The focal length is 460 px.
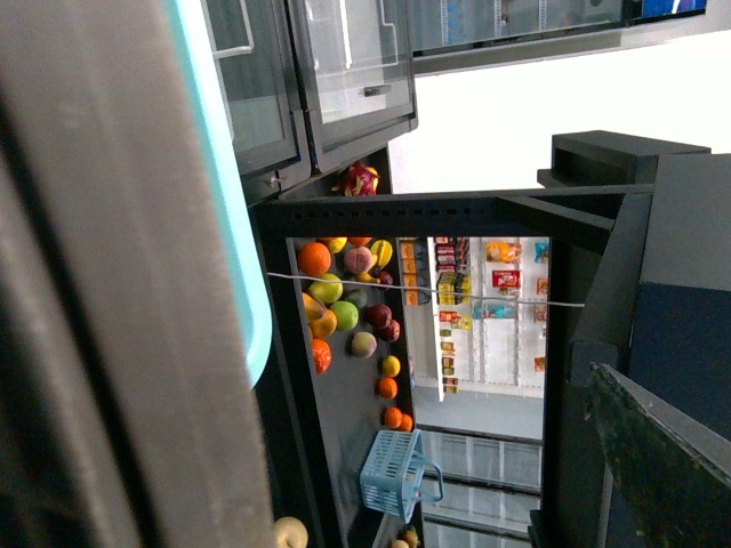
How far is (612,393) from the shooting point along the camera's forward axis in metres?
0.09

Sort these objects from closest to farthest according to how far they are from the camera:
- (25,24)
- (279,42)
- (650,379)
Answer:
(25,24) → (650,379) → (279,42)

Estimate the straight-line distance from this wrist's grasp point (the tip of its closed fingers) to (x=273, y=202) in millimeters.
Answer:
666

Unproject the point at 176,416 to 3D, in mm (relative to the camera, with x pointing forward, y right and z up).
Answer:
(74, -31, -22)

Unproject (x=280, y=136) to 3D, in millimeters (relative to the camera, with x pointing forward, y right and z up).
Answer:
(663, -123, 210)

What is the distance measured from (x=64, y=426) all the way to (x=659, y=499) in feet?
0.33

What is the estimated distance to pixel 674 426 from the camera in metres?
0.07

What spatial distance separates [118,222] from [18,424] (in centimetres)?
3.7

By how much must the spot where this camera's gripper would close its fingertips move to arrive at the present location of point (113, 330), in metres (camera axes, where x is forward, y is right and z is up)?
(-0.021, -0.054, 0.012)

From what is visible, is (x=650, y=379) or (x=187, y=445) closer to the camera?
(x=187, y=445)

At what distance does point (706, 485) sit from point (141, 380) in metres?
0.09

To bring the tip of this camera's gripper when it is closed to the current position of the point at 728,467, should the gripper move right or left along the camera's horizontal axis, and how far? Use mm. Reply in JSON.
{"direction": "right", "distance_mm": 43}

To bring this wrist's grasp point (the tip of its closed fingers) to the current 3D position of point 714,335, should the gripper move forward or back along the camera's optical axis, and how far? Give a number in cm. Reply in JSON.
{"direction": "forward", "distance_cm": 12.2}

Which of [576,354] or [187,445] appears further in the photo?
[576,354]

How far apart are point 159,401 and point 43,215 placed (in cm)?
3.5

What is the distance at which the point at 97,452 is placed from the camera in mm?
76

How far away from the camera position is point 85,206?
7.7 cm

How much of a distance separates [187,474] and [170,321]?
26 millimetres

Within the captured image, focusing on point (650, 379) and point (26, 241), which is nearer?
point (26, 241)

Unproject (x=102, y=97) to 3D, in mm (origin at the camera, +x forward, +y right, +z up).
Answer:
(73, -43, 30)

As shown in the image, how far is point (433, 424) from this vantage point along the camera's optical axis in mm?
85

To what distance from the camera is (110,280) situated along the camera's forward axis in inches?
3.22

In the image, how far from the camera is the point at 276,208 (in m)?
0.73

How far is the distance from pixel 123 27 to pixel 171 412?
7.1 cm

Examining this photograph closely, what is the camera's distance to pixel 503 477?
2.67 inches

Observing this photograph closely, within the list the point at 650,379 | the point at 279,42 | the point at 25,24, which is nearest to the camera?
the point at 25,24

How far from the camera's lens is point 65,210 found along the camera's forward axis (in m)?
0.07
